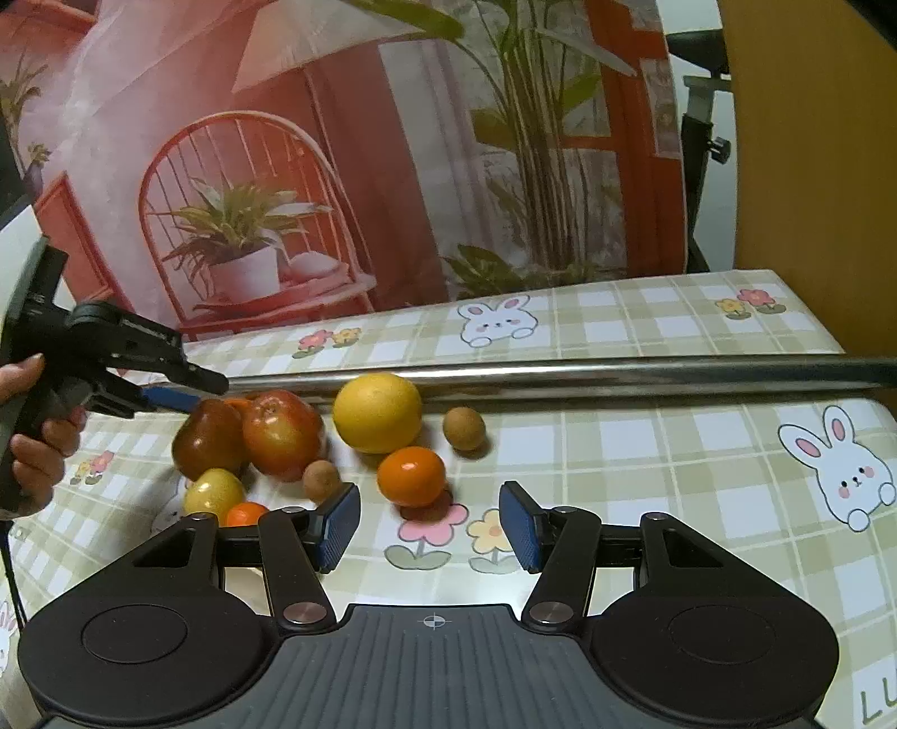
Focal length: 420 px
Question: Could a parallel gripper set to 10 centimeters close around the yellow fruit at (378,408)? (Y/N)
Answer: Y.

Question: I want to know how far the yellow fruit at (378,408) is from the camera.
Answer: Close to 26 centimeters.

